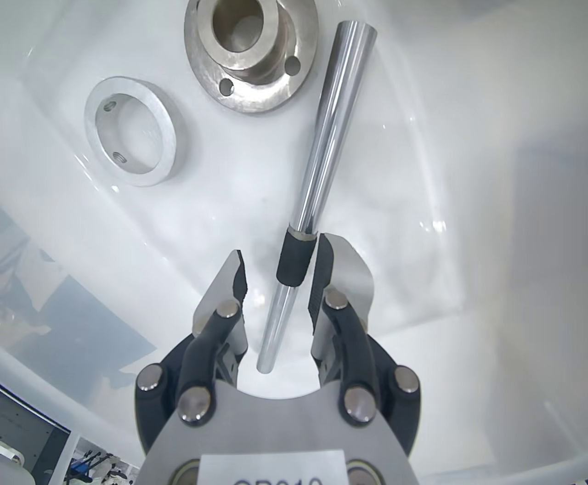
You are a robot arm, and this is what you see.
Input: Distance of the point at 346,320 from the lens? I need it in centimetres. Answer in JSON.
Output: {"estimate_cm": 8.0}
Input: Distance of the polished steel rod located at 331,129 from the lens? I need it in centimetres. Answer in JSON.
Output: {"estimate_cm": 10.3}
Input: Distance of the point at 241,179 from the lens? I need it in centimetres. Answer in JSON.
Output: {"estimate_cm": 13.1}
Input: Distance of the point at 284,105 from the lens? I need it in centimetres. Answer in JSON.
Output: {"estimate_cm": 10.9}
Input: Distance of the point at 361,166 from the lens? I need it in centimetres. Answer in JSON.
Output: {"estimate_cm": 11.8}
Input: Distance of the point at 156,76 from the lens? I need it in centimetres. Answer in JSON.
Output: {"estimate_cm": 10.9}
